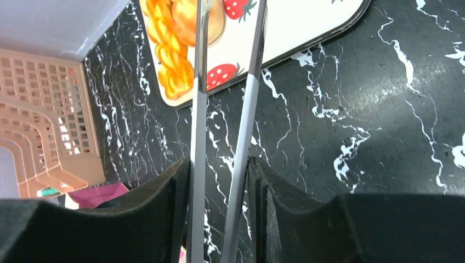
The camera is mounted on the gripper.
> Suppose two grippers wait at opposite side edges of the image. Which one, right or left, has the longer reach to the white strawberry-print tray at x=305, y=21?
Left
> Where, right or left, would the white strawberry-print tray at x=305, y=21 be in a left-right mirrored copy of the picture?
Left
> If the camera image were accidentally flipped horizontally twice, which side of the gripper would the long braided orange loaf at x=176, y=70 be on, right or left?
Left
